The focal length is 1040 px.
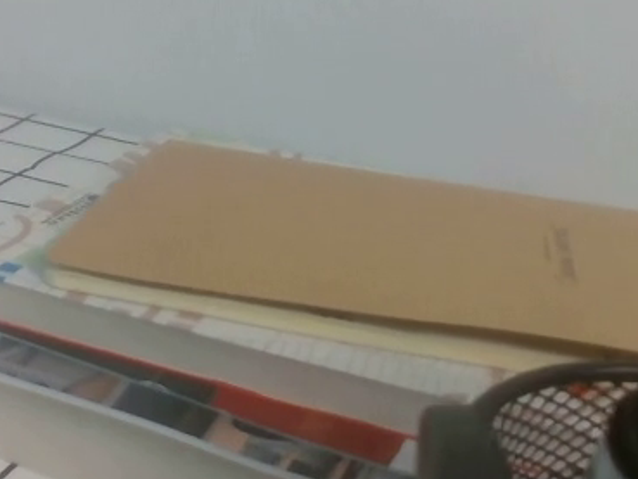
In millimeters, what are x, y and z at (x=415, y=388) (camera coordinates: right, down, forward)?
(26, 40, 285)

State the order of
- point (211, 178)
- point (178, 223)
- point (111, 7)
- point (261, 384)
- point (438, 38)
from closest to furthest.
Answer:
point (261, 384) → point (178, 223) → point (211, 178) → point (438, 38) → point (111, 7)

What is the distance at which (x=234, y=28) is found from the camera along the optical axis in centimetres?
57.2

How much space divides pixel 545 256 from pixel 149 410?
144 millimetres

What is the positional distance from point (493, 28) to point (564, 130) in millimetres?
60

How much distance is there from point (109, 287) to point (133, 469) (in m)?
0.055

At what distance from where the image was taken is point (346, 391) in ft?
0.952

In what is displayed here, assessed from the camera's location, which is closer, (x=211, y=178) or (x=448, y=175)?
(x=211, y=178)

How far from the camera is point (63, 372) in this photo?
30.2 cm

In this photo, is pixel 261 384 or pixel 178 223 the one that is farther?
pixel 178 223

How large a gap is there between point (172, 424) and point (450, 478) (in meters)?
0.203

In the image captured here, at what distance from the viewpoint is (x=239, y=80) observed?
1.911ft

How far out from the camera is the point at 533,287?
1.083 ft

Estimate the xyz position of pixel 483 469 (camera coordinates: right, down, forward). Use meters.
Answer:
(0.015, 0.020, 0.094)

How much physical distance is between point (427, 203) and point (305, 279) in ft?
0.284

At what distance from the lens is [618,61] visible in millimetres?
500

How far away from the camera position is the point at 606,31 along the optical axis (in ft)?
1.634

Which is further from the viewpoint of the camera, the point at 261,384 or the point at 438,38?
the point at 438,38

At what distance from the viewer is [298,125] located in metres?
0.580

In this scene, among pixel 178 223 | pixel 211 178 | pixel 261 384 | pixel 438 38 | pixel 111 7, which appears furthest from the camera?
pixel 111 7

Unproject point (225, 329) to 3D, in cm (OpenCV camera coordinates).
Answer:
(-2.7, 2.6, 30.4)

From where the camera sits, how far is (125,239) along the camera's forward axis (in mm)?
335

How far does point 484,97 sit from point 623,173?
0.076 m
